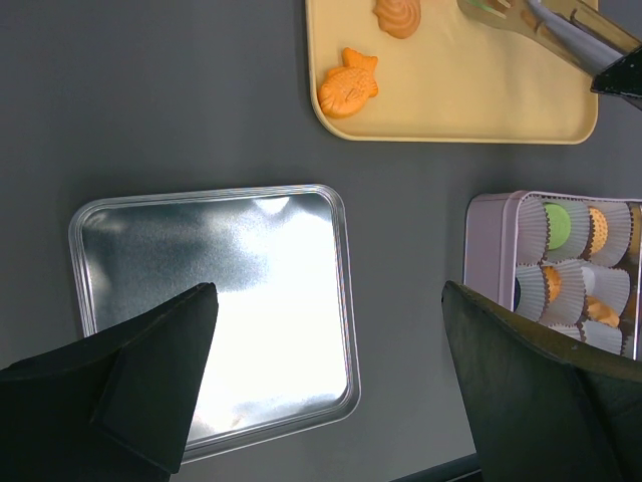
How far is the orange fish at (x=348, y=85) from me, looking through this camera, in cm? The camera is 28.8 centimetres from the orange fish at (x=348, y=85).
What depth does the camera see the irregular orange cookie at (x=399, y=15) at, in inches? Approximately 12.1 inches.
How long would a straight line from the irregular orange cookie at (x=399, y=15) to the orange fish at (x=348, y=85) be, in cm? 7.8 centimetres or so.
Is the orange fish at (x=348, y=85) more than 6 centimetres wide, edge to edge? nope
